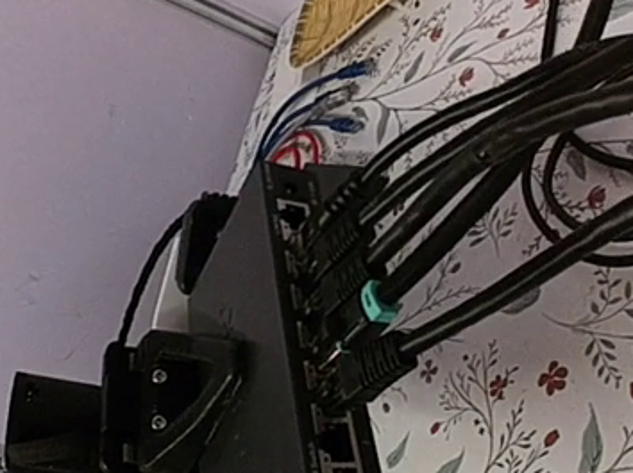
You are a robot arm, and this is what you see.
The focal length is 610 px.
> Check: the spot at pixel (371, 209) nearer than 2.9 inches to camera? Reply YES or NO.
NO.
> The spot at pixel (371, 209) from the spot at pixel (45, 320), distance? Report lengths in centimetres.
Looks like 67.7 centimetres.
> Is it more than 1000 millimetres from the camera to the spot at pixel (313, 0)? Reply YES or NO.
NO.
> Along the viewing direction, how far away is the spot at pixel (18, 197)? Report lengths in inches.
I'd estimate 28.4 inches.
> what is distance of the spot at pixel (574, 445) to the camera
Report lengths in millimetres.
About 250 millimetres.
